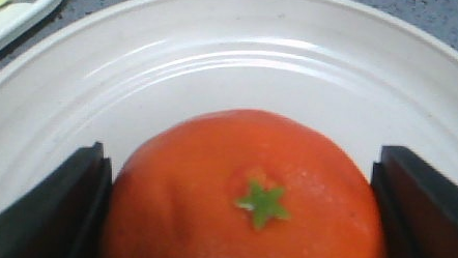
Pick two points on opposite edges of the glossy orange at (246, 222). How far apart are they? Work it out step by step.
Real size ≈ 5.4 cm
Edge pixels: (106, 222), (379, 222)
Size in the image = 379 - 106 = 273 px
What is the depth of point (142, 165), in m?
0.103
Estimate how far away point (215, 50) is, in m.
0.189
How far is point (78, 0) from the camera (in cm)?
21.7
